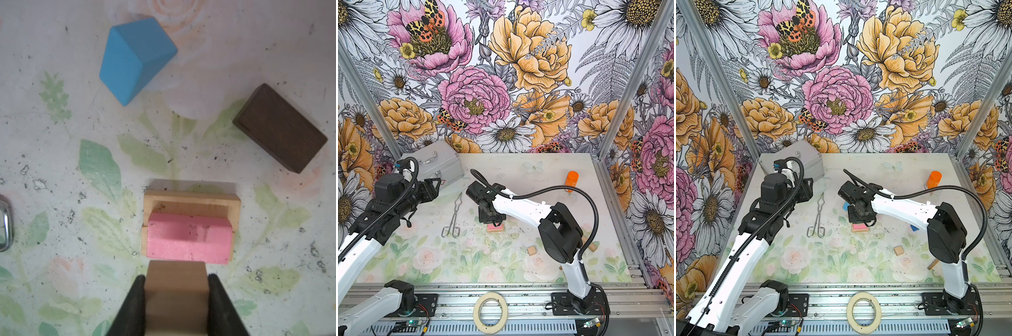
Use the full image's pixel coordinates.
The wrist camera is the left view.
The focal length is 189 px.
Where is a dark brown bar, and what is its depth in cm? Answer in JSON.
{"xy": [279, 128], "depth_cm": 13.1}
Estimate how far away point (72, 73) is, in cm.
14.3
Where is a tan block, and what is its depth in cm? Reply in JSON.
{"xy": [177, 293], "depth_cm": 8.0}
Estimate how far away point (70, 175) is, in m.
0.16
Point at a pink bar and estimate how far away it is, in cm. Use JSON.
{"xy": [188, 241], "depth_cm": 13.6}
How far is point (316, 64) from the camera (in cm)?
13.6
